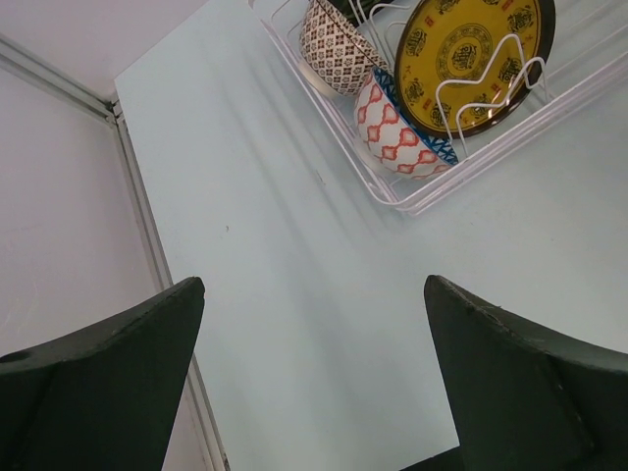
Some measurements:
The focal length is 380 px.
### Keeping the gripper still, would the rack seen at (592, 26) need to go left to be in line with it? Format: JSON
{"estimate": true}

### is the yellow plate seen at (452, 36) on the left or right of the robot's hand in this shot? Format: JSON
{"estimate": "right"}

